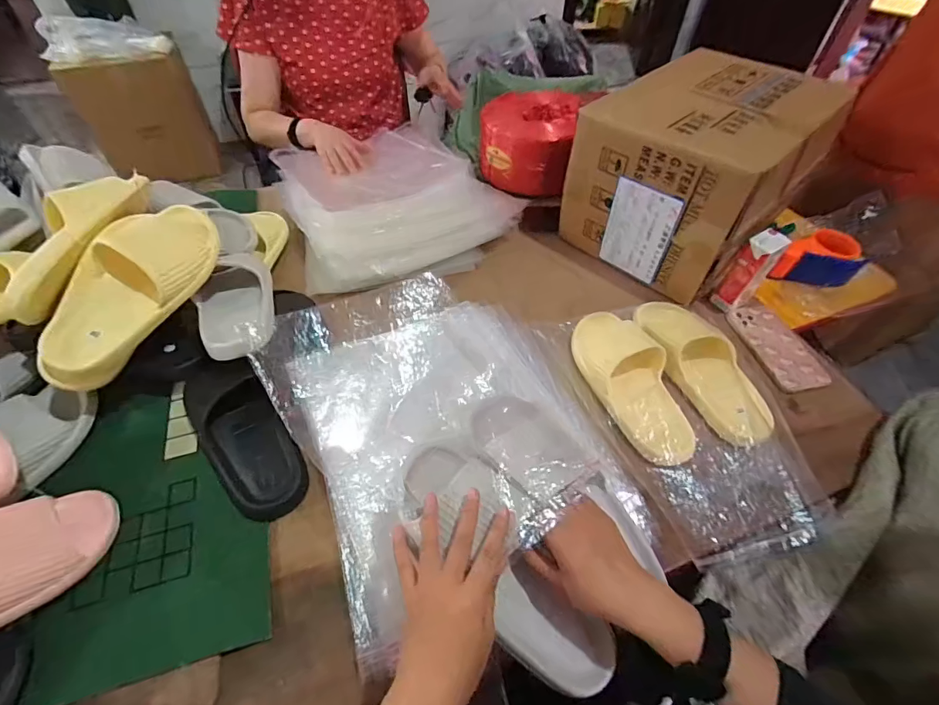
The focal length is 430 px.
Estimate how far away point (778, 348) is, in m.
0.667
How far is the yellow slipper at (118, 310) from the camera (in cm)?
56.1
